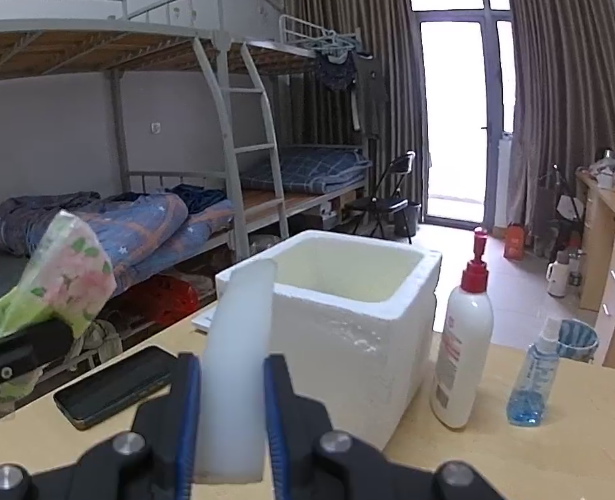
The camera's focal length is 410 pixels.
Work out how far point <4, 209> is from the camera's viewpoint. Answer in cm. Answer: approx. 168.1 cm
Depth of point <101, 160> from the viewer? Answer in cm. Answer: approx. 233.0 cm
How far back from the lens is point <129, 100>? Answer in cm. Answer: approx. 246.3 cm
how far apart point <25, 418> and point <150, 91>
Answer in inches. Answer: approx. 107.9 in
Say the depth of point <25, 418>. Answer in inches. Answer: approx. 13.8 in
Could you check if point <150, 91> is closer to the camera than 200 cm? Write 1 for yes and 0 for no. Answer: 0
